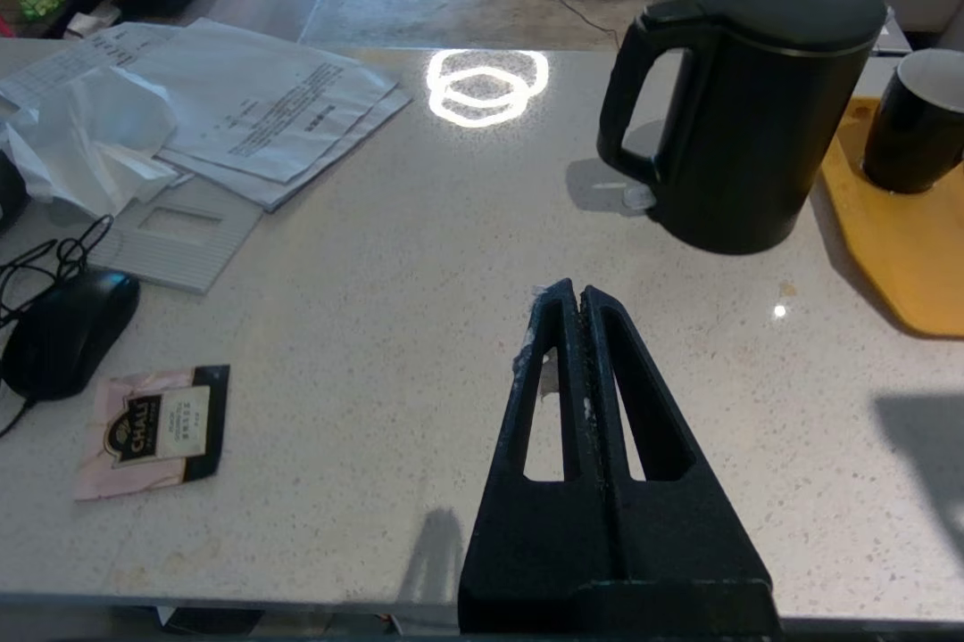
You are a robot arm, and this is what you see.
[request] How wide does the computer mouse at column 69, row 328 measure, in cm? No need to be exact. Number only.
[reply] 6
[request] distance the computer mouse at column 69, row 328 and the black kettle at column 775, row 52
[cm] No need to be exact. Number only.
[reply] 53
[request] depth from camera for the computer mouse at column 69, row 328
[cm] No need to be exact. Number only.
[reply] 42
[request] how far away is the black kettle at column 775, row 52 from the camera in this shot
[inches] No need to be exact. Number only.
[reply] 14
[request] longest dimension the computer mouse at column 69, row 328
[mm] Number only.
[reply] 109
